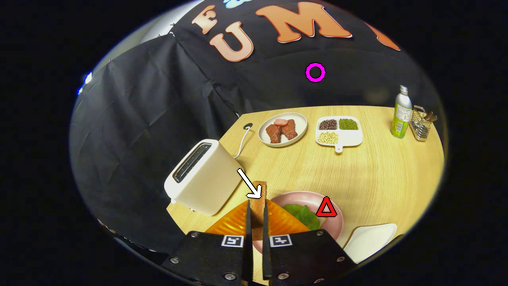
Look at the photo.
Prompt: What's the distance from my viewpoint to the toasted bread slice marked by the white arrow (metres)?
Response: 0.136 meters.

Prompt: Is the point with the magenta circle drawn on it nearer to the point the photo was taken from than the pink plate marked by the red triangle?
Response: No.

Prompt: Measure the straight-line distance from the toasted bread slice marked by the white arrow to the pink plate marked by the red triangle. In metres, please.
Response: 0.189 meters.

